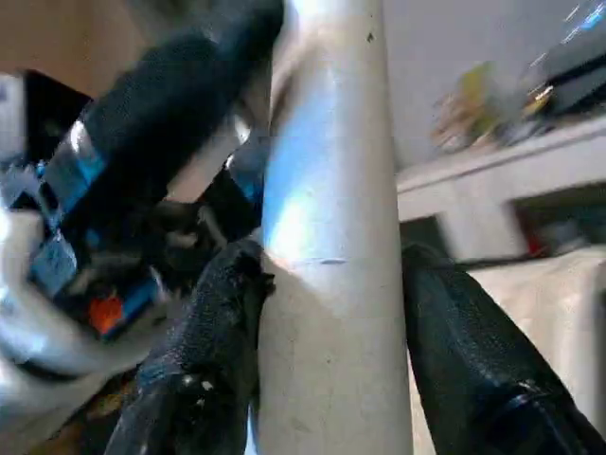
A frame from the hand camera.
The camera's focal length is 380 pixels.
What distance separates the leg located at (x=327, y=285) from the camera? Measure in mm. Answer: Its depth is about 87 millimetres.
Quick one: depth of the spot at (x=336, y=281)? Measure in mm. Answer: Around 87 millimetres.
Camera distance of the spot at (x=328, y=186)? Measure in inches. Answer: 3.8 inches or so.
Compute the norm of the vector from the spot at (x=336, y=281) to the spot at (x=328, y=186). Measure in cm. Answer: roughly 2.5 centimetres
